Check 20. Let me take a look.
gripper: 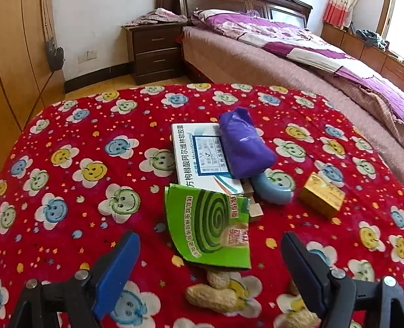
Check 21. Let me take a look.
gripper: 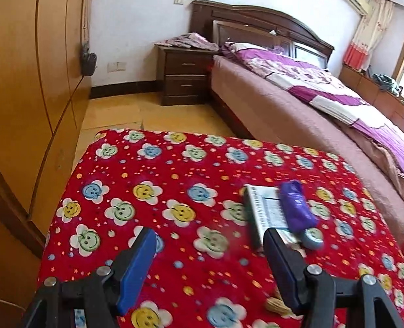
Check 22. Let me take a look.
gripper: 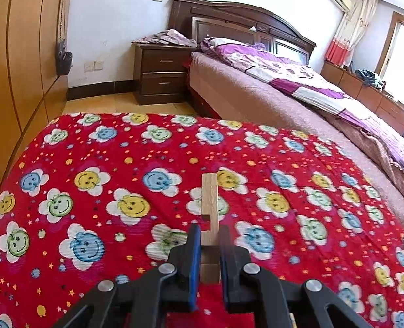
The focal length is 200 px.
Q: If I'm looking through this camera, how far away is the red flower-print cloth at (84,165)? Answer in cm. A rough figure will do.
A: Somewhere near 19 centimetres.
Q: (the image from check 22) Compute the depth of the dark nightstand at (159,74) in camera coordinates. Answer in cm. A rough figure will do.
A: The depth is 148 centimetres.
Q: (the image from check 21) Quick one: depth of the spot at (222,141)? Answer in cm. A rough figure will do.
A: 37 centimetres, roughly.
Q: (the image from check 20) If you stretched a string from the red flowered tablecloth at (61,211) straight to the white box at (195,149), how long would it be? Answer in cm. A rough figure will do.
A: The distance is about 14 centimetres.
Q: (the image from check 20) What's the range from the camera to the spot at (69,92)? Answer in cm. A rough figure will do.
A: Depth: 151 centimetres.
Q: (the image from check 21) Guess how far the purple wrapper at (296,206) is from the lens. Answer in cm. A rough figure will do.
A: It's roughly 23 centimetres from the lens.
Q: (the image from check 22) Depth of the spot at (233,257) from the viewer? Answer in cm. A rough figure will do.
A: 8 centimetres from the camera.
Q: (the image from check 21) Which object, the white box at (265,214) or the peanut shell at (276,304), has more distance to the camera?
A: The white box is further away.
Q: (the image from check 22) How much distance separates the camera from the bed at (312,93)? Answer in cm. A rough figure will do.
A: 92 centimetres, roughly.
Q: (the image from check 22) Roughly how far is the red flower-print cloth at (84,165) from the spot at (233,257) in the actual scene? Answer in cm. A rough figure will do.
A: roughly 19 centimetres
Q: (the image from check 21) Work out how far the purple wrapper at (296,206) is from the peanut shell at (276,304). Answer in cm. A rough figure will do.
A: That's roughly 12 centimetres.
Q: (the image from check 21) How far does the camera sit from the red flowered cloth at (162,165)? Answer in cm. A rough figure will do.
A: Approximately 30 centimetres.
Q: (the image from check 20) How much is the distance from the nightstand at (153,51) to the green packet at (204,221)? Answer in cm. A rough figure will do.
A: roughly 162 centimetres
